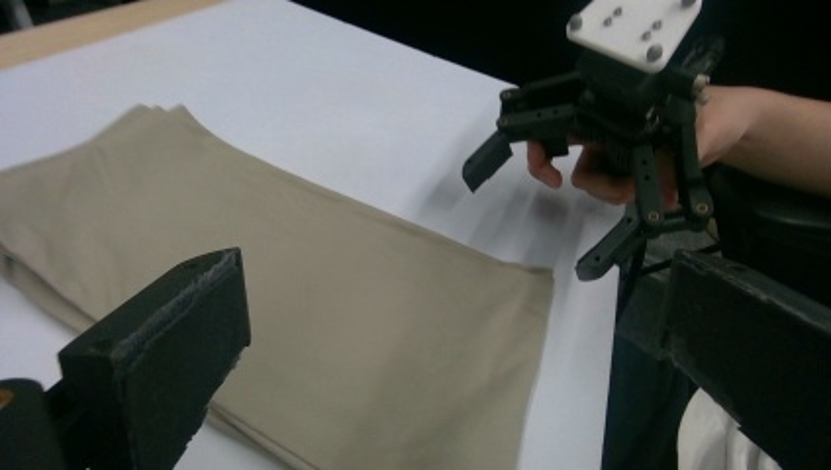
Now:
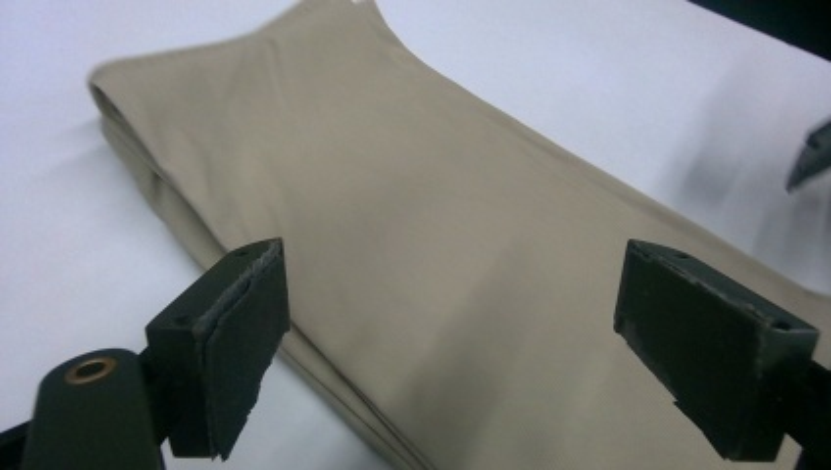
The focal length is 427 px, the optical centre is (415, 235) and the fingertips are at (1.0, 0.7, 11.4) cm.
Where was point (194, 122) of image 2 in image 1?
[36, 215]
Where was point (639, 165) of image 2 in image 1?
[397, 194]
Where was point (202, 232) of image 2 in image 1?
[48, 290]
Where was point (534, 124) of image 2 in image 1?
[317, 178]
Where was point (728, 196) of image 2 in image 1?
[457, 205]
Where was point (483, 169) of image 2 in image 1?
[272, 217]
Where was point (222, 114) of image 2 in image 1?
[60, 207]
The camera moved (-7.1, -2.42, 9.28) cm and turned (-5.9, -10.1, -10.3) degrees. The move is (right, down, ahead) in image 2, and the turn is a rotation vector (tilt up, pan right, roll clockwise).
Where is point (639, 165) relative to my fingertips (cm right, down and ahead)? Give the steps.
Match in image 1: (397, 194)
Lens distortion: small
With the camera's turn undone = (397, 194) rotated by (5.9, 10.1, 10.3) degrees = (484, 153)
Shift in x = 484 - 639 = -155 px
Pixels from centre = 484 - 415 = 69 px
Depth = (focal length * move right - pixels from centre * move ahead) / shift = (427 * (-7.1) - 69 * 9.28) / (-155) = (-3031.7 - 640.32) / (-155) = -3672.02 / (-155) = 23.7 cm
Right of the camera = (x - centre x) * depth / focal length = (639 - 415) * 23.7 / 427 = 12.4 cm
Down from the camera = (y - centre y) * depth / focal length = (165 - 235) * 23.7 / 427 = -3.9 cm
Offset = (right, down, depth) - fingertips = (12.4, -3.9, 23.7) - (1.0, 0.7, 11.4) = (11.4, -4.6, 12.3) cm
Would the fingertips close on that exact spot? no
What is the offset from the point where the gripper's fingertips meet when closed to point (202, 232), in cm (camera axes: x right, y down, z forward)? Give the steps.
Match in image 1: (48, 290)
Lens distortion: small
With the camera's turn undone = (48, 290) rotated by (5.9, 10.1, 10.3) degrees = (163, 190)
Shift in y = 190 - 232 = -42 px
Pixels from centre = 190 - 235 = -45 px
Depth = (focal length * move down - pixels from centre * move ahead) / shift = (427 * (-2.42) - (-45) * 9.28) / (-42) = (-1033.34 - (-417.6)) / (-42) = -615.74 / (-42) = 14.7 cm
Right of the camera = (x - centre x) * depth / focal length = (202 - 415) * 14.7 / 427 = -7.3 cm
Down from the camera = (y - centre y) * depth / focal length = (232 - 235) * 14.7 / 427 = -0.1 cm
Offset = (right, down, depth) - fingertips = (-7.3, -0.1, 14.7) - (1.0, 0.7, 11.4) = (-8.3, -0.8, 3.3) cm
Would the fingertips close on that exact spot? no
